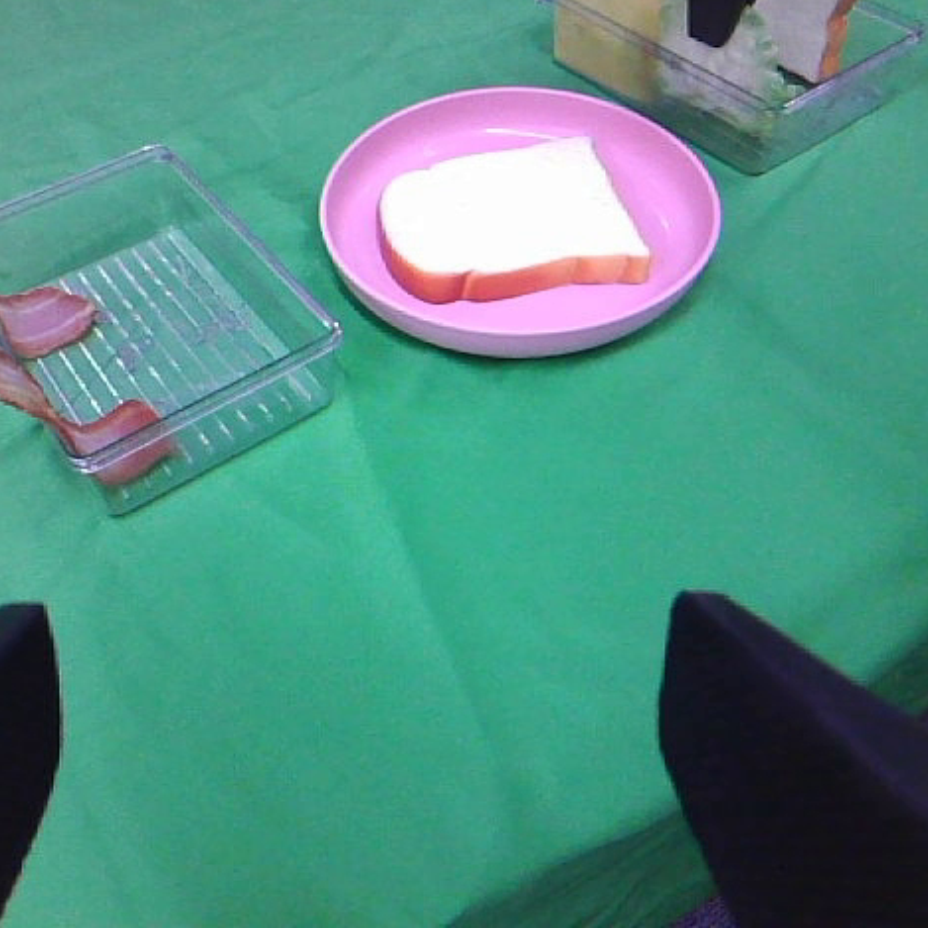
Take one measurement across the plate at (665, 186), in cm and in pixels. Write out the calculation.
Actual size: about 20.7 cm
Edges: (321, 222), (719, 222)
Apparent size = 719 - 321 = 398 px
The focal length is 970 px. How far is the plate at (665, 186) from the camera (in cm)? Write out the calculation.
Depth = focal length * actual size / apparent size = 970 * 20.7 / 398 = 50.4 cm
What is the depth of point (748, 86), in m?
0.543
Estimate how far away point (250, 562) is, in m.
0.422
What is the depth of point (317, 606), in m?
0.407
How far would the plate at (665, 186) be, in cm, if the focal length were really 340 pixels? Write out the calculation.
Depth = focal length * actual size / apparent size = 340 * 20.7 / 398 = 17.7 cm
